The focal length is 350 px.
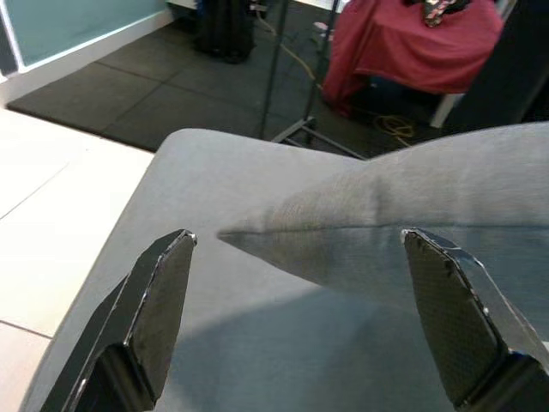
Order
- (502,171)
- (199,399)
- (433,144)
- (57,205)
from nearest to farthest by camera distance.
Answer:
(502,171) → (433,144) → (199,399) → (57,205)

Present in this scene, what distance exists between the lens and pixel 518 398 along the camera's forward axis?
66mm

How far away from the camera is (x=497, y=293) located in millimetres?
75

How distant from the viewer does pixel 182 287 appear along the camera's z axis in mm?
101

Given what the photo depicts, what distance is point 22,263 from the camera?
2.640ft

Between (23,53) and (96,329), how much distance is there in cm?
148.3

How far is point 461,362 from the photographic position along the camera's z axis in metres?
0.078

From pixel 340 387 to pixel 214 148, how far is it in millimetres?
433

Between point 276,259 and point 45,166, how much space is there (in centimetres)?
105.2

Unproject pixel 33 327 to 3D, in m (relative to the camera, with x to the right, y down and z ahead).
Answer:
(-0.489, 0.250, 0.718)

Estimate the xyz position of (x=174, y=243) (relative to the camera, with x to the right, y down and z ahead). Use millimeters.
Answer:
(-27, 10, 96)

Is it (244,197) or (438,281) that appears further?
(244,197)

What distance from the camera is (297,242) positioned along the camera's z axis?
20.1 cm

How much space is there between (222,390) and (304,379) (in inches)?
3.18

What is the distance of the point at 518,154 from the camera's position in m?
0.153

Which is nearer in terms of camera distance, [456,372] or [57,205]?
[456,372]

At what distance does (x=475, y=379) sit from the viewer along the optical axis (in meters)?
0.072

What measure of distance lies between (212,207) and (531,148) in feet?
1.329

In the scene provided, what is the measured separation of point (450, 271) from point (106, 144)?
1230 mm

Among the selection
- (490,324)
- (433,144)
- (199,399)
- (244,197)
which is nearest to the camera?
(490,324)

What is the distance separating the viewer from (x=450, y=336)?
3.27 inches

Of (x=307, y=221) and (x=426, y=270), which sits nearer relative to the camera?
(x=426, y=270)

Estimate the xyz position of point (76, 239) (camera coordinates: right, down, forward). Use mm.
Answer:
(-491, 88, 876)
